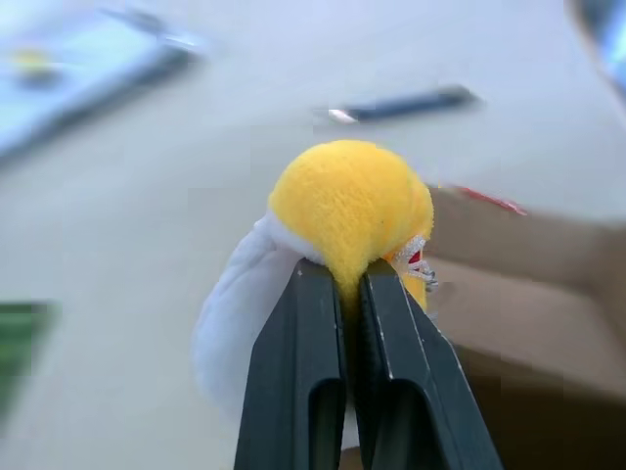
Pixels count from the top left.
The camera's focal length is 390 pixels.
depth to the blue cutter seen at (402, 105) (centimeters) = 36.6
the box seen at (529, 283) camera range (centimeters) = 24.0
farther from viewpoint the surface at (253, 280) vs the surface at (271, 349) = surface at (253, 280)
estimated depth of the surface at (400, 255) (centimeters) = 10.0
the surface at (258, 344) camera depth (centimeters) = 6.6
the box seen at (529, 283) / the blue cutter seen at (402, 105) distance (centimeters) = 20.6
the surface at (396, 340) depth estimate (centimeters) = 6.4
